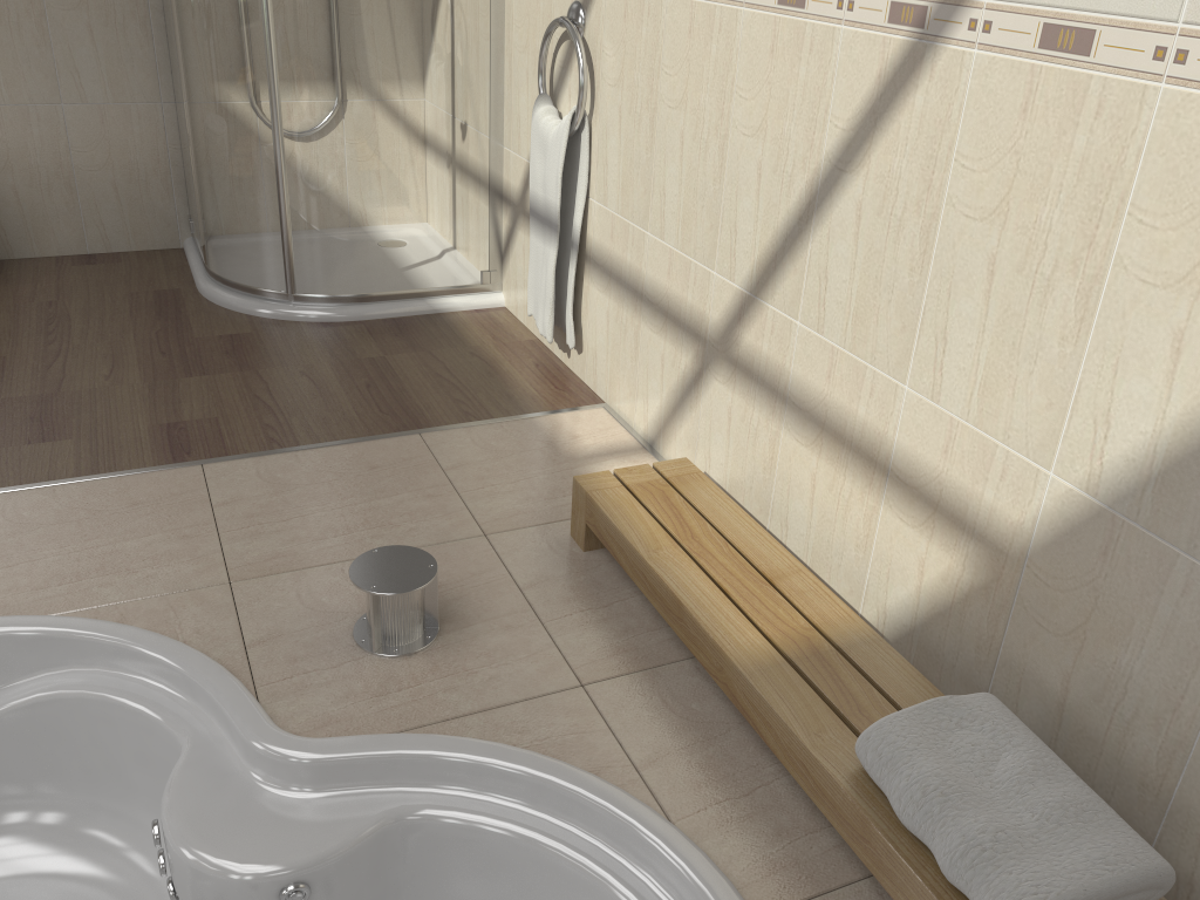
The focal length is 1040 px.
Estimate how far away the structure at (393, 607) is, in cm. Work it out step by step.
Opposite edges: (393, 545), (393, 656)
Physical span ≈ 19.3 cm
Span in the image = 656 - 545 = 111 px
Distance from the camera = focal length × physical span / span in the image = 1040 × 19.3 / 111 = 180.8 cm
